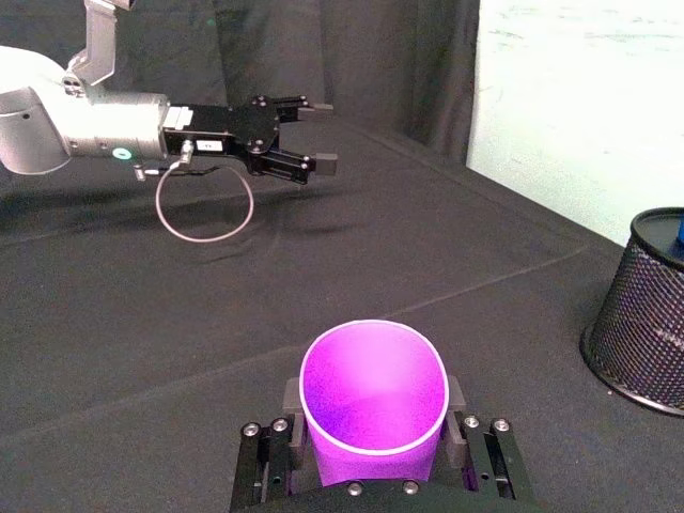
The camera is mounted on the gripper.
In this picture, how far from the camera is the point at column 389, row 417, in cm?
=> 17.6 cm.
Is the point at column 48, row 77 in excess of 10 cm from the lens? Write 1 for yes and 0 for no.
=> 1
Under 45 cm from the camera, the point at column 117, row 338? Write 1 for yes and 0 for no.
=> 1
